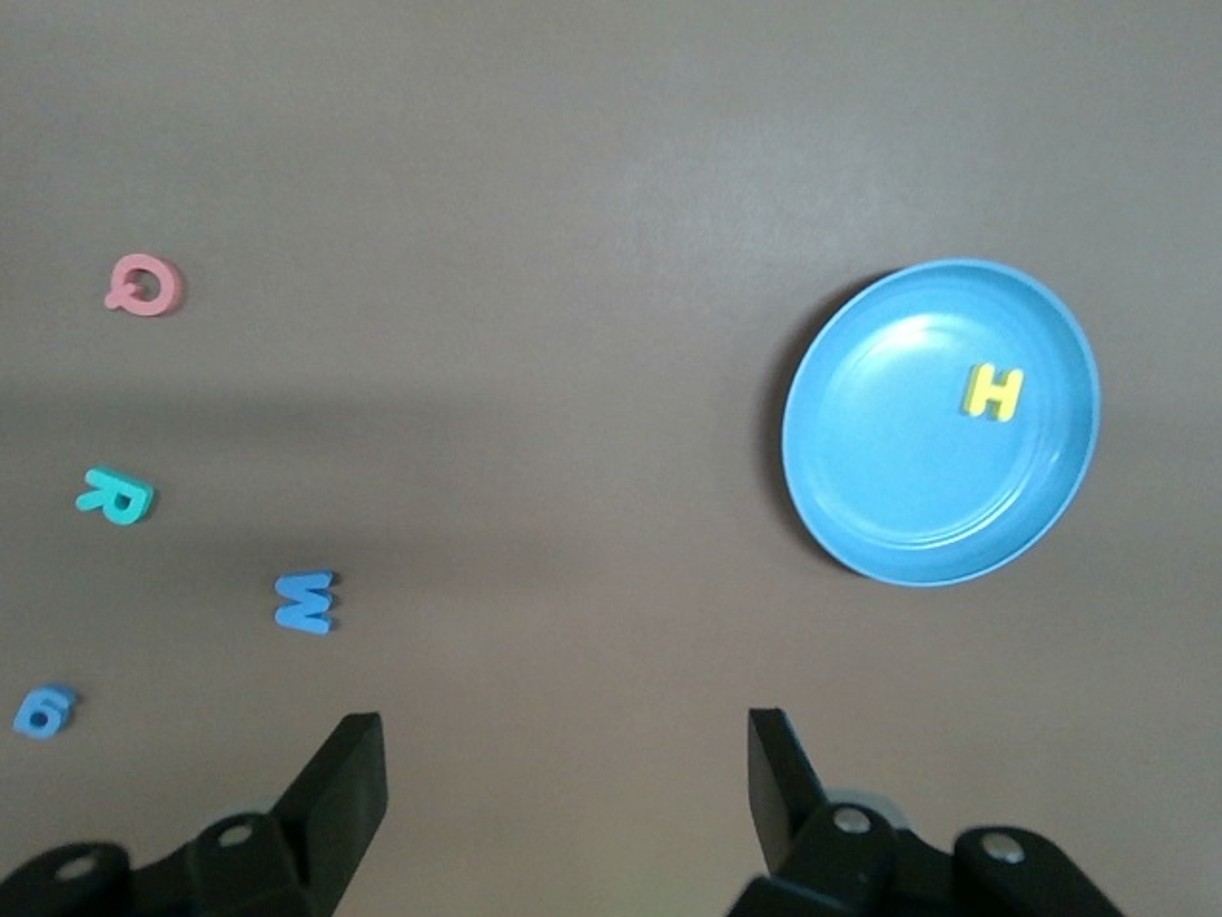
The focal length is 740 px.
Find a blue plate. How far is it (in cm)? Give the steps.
Position in the image: (930, 459)
Opposite edges: (941, 262), (941, 583)
Span in the image = 583 - 262 = 321 px
Physical span ≈ 19.6 cm
Depth = focal length * physical span / span in the image = 740 * 19.6 / 321 = 45.2 cm
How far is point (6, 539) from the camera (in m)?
0.42
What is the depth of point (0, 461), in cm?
41.1
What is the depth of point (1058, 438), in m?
0.46
